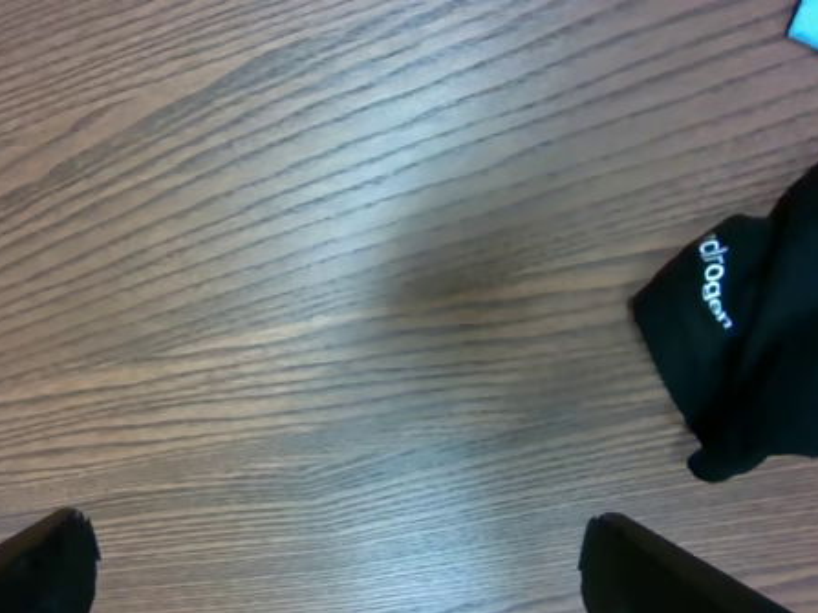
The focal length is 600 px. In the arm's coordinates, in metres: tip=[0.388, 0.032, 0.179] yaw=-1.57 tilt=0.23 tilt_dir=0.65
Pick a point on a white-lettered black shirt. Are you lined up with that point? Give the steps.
White-lettered black shirt: pixel (800, 348)
Spot straight below the gripper: (396, 305)
Error right in the image ≈ 0.155 m
Error up in the image ≈ -0.004 m
Image right, in the arm's axes = (cos(yaw), sin(yaw)) = (cos(-1.57), sin(-1.57)) = (0.001, -1.000)
Image up, in the arm's axes = (-sin(yaw), cos(yaw)) = (1.000, 0.001)
Move = error right × image right + error up × image up = 0.155 × (0.001, -1.000) + (-0.004) × (1.000, 0.001) = (-0.004, -0.155) m
New position = tip + move = (0.388, 0.032) + (-0.004, -0.155) = (0.384, -0.123) m
Length of the move = √((-0.004)² + (-0.155)²) = 0.155 m
Lined up (within 0.02 m)? 0.155 ≥ 0.02, so no
